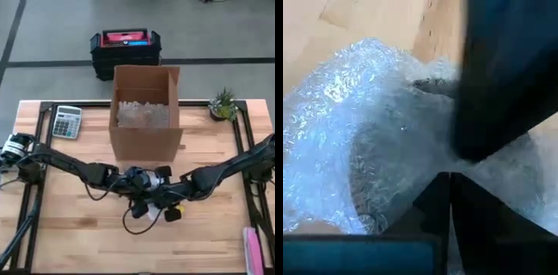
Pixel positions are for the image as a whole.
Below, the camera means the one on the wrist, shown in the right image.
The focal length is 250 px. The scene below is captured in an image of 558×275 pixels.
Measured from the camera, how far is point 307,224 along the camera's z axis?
0.408 ft

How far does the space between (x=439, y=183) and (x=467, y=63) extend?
4.3cm

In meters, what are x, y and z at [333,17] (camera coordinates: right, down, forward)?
(-0.075, -0.104, 0.215)

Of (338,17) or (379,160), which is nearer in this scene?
(379,160)

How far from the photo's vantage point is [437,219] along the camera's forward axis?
0.211 ft

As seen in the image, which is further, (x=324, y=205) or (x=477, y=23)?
(x=324, y=205)

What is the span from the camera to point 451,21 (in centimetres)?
24.9

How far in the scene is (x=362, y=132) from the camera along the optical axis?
5.09 inches

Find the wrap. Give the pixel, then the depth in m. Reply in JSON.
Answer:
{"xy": [334, 145], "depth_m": 0.129}

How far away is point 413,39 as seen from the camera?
22.8 cm

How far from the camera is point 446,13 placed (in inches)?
9.87

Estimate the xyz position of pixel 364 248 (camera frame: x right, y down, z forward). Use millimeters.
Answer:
(-8, 16, 35)

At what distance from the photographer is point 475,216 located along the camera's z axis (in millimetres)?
70

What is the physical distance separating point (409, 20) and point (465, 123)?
185mm

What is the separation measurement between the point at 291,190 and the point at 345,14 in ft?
0.537

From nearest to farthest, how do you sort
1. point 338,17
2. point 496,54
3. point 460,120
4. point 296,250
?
point 296,250 → point 496,54 → point 460,120 → point 338,17

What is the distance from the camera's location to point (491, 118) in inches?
3.22
